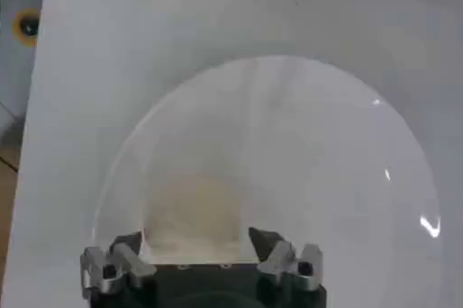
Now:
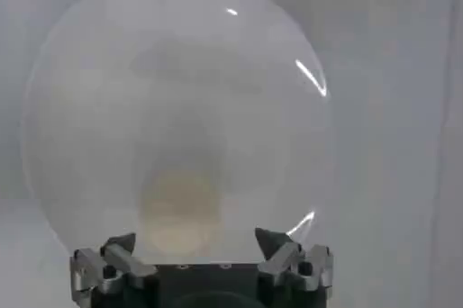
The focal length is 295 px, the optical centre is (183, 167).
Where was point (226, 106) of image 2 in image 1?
[313, 205]
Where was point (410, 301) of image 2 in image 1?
out of view
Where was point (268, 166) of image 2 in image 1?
[358, 274]
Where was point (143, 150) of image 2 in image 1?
[217, 254]
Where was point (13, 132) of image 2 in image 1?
[82, 230]
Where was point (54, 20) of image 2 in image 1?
[133, 109]
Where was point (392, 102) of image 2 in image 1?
out of view
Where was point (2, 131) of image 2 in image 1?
[70, 228]
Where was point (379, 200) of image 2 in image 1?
out of view
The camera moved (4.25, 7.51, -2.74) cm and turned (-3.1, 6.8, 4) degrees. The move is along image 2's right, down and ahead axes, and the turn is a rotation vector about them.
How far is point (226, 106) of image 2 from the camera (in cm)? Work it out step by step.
Match in image 1: (313, 205)
Lens distortion: small
With the camera's turn undone = (313, 205) rotated by (3.1, -6.8, -4) degrees = (274, 180)
Parallax in y = 180 - 106 = 74 px
Pixels from centre = 180 - 167 = 13 px
Depth = (focal length · move down - pixels from centre · move ahead) / parallax = (295 · 7.51 - 13 · (-2.74)) / 74 = (2215.45 - (-35.62)) / 74 = 2251.07 / 74 = 30.4 cm
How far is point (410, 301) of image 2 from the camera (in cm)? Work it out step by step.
Match in image 1: out of view, so can't triangulate
Estimated depth ≈ 39.2 cm
